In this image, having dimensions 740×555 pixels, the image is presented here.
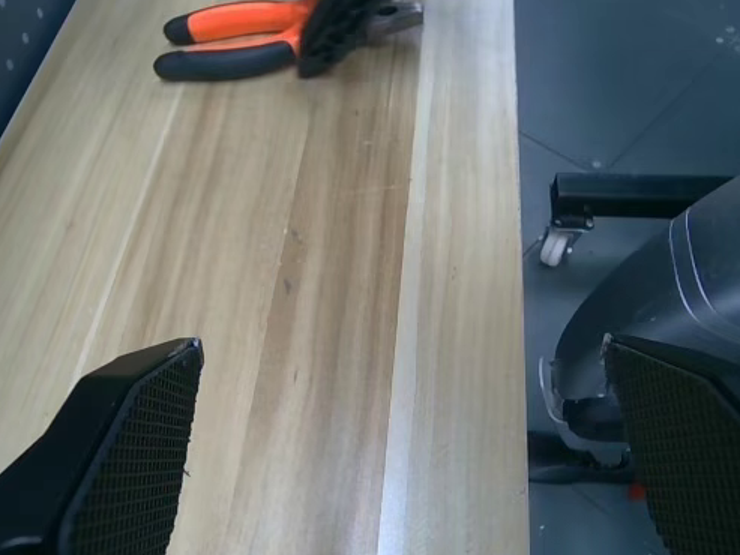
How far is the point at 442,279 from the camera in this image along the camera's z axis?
27.3 centimetres

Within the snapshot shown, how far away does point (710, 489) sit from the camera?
0.07 m

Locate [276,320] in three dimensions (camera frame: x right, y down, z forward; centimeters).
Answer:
(-4.2, 2.0, 26.7)

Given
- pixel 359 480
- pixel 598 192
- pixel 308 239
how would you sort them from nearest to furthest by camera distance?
pixel 359 480 → pixel 308 239 → pixel 598 192

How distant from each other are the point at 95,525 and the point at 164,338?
214mm

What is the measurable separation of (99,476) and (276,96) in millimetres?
306

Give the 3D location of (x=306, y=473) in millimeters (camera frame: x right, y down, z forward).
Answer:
(-25, 77, 230)

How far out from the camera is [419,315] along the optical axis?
264 millimetres

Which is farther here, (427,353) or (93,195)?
(93,195)

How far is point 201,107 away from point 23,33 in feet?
0.48

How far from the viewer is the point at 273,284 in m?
0.28

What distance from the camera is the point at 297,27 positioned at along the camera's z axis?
33.6 cm

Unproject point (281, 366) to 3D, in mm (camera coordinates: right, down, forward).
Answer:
(-38, 39, 255)

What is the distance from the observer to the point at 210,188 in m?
0.31

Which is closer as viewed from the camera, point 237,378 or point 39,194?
point 237,378

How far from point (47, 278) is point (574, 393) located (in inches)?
16.63

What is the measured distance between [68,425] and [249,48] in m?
0.30

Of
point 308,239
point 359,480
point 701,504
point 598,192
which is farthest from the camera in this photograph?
point 598,192

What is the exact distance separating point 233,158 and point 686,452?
28.1 cm

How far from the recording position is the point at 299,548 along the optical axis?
21.6 cm

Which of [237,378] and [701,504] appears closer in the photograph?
[701,504]

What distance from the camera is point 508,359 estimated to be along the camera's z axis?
0.824ft

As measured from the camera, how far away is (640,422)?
0.10 metres
